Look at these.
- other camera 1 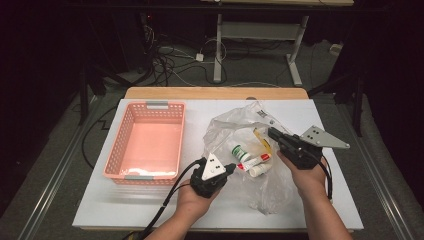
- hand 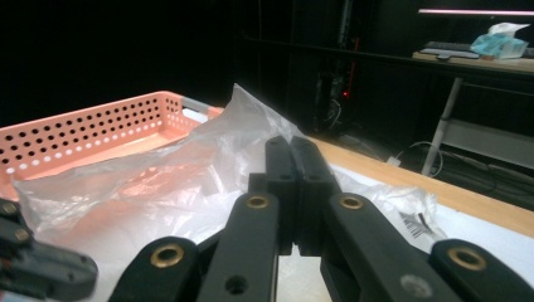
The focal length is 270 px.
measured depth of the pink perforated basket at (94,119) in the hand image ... 0.464 metres
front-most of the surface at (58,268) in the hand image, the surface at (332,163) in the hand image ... The surface at (58,268) in the hand image
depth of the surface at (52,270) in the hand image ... 0.144 metres
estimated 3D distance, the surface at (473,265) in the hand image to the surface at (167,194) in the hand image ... 0.338 metres
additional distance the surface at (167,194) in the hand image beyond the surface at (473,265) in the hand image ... 0.292 metres
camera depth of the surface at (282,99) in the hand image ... 1.669 metres
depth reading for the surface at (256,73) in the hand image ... 1.553 metres
